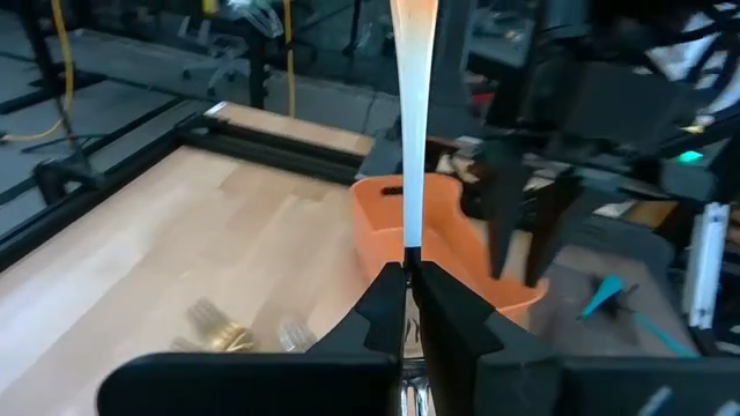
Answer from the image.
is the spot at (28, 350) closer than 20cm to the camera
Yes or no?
no
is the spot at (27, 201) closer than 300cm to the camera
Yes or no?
yes
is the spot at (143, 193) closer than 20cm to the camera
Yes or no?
no
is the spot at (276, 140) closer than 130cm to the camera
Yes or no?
yes
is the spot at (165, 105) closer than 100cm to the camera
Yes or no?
no
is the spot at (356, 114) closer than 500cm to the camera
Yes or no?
yes
